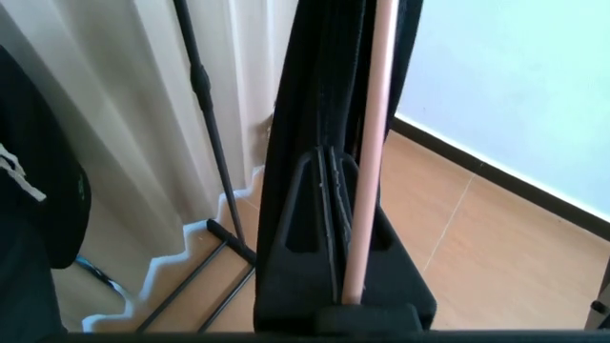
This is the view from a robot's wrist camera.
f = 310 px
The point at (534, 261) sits 1.193 meters from the camera.
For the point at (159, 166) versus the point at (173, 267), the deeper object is the point at (173, 267).
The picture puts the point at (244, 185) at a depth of 1.304 meters.
